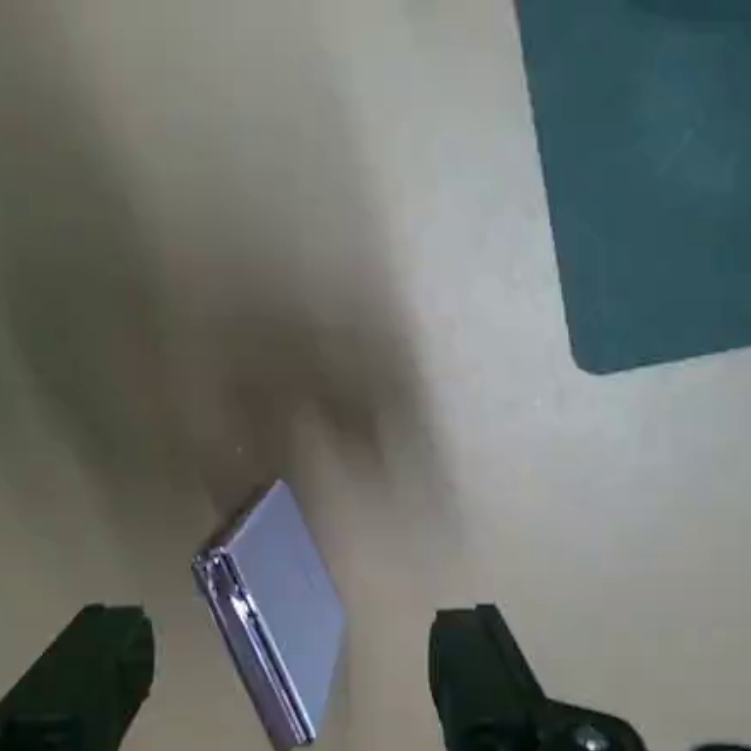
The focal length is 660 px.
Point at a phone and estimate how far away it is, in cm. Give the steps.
Pixel: (289, 581)
Edges: (235, 518), (324, 712)
Apparent size = √((324 - 235)² + (712 - 518)²) = 213 px
Real size ≈ 7.5 cm
Depth = focal length · real size / apparent size = 660 · 7.5 / 213 = 23.2 cm
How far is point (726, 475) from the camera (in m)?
0.27
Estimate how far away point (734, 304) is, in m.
0.26
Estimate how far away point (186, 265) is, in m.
0.28
